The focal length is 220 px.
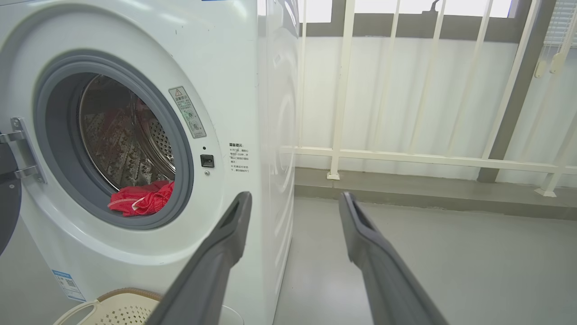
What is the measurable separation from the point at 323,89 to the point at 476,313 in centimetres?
94.4

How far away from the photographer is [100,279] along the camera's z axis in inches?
19.60

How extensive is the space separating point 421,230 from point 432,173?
0.42m

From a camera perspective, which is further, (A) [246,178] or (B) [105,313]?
(B) [105,313]

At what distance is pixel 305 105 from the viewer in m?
1.07

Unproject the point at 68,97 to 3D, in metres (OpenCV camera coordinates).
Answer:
(-0.419, -0.121, 0.403)

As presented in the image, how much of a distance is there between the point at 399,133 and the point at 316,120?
41.1 cm

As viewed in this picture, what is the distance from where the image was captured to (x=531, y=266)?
68.7cm

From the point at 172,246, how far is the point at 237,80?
358 mm

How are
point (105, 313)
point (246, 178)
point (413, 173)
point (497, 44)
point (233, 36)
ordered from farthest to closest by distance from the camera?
point (413, 173) → point (497, 44) → point (105, 313) → point (246, 178) → point (233, 36)

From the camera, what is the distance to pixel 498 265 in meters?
0.71

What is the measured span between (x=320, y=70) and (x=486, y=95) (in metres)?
0.77

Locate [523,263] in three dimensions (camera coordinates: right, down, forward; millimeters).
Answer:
(798, 348, 706)

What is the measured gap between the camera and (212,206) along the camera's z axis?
0.39 metres

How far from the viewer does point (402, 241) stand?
2.758ft

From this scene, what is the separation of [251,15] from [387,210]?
39.89 inches

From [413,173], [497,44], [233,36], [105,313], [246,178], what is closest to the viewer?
[233,36]

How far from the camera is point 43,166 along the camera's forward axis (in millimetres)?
424

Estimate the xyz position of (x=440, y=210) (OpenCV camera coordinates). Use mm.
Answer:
(716, 232, 1029)

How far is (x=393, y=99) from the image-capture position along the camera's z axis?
1029 millimetres

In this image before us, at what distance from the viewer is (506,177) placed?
1.12 meters

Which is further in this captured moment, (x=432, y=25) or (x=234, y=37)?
(x=432, y=25)

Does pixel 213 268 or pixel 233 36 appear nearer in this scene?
pixel 213 268
